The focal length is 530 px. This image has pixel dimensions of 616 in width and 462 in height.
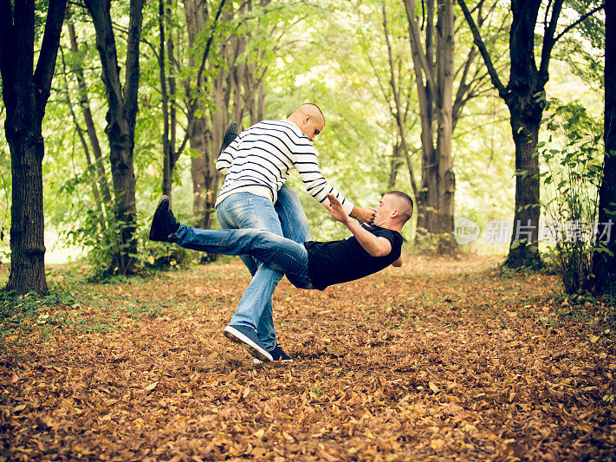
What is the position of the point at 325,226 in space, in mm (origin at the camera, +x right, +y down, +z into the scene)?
(777, -196, 23765)

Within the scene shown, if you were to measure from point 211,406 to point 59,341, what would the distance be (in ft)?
7.56

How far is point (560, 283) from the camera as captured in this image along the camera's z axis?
308 inches

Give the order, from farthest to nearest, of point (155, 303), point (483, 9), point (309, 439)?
point (483, 9)
point (155, 303)
point (309, 439)

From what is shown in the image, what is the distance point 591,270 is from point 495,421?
4092 mm

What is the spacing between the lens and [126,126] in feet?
30.9

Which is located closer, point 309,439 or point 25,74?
point 309,439

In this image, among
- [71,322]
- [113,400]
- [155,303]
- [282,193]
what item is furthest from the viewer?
[155,303]

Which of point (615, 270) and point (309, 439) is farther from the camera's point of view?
point (615, 270)

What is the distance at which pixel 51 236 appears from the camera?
74.6ft

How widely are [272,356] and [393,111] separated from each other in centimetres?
2081

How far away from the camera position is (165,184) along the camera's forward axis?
1105 centimetres

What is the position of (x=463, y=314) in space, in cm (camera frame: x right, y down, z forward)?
(189, 101, 646)

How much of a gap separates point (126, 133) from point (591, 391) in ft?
27.2

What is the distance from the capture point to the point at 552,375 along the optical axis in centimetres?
395

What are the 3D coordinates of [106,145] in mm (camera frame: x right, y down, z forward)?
(-6775, -2879, 17599)

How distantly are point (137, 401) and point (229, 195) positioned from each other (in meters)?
1.61

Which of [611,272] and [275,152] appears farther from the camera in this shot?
[611,272]

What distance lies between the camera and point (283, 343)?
5.22 m

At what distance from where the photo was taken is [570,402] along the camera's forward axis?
341 centimetres

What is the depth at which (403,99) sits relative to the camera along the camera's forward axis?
22.7m

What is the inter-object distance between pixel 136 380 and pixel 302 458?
5.81 feet

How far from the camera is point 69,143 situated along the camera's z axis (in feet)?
50.8
